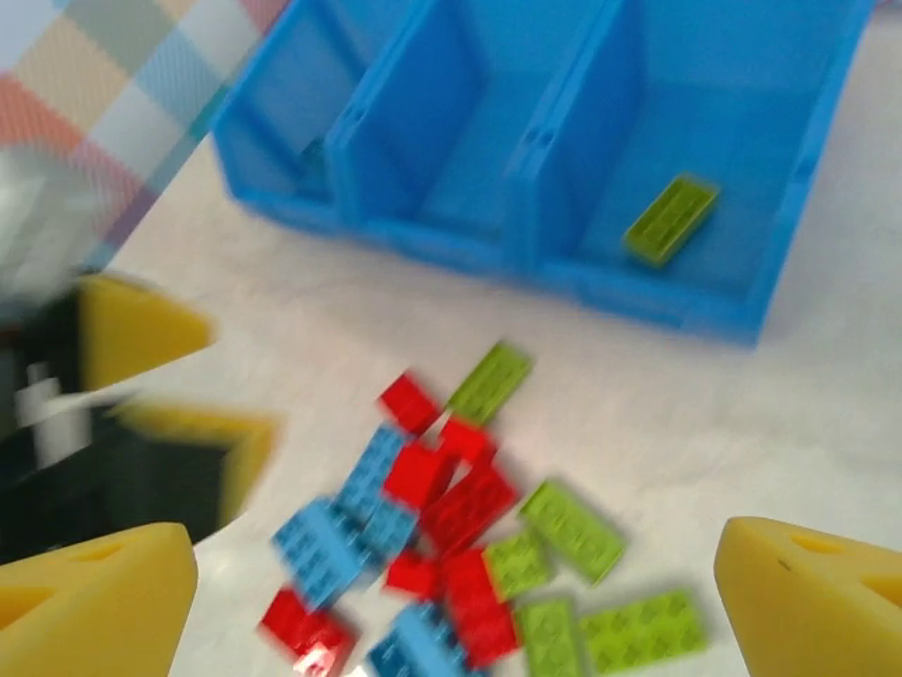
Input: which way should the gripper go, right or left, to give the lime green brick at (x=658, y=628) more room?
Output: left
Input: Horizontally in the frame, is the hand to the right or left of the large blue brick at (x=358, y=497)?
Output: right
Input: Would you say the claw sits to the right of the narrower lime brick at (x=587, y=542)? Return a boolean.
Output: false
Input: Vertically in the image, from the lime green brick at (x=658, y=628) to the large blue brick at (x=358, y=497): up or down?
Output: up
